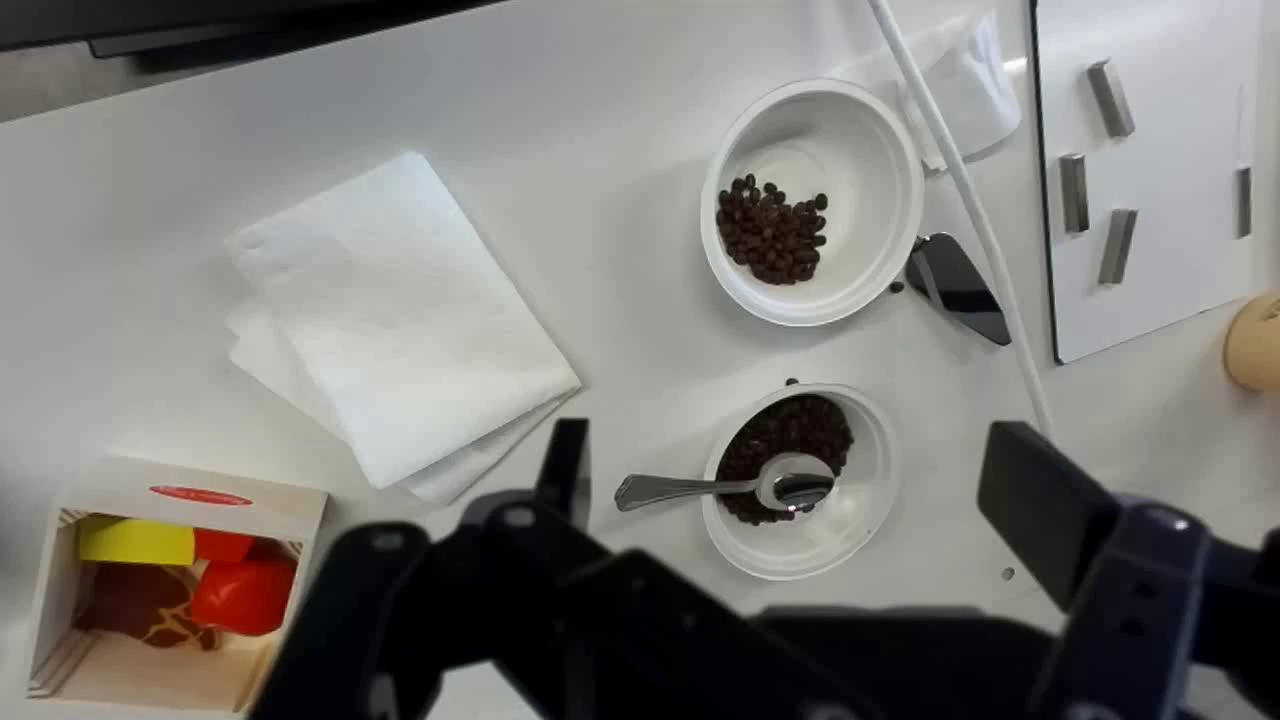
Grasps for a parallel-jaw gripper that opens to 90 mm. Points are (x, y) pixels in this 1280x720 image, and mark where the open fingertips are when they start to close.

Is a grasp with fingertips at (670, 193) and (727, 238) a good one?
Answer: No

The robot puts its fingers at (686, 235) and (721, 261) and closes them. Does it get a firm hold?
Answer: No

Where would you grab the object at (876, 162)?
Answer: [[662, 213], [735, 218]]

